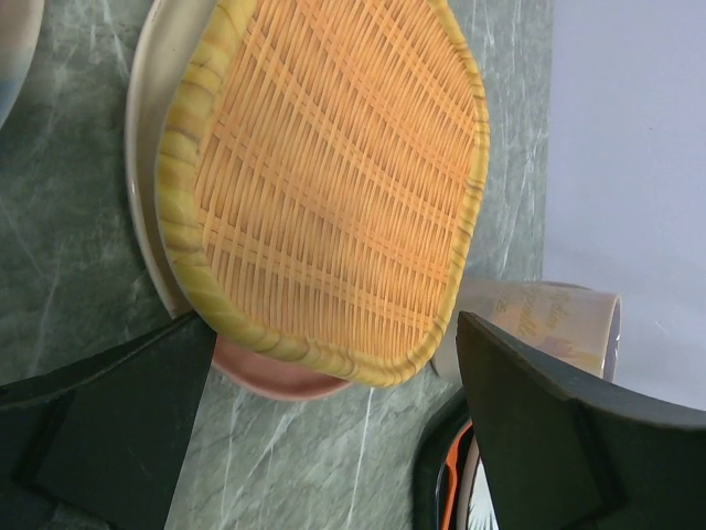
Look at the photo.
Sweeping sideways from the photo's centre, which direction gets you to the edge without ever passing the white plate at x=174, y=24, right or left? right
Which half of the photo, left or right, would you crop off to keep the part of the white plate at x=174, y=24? right
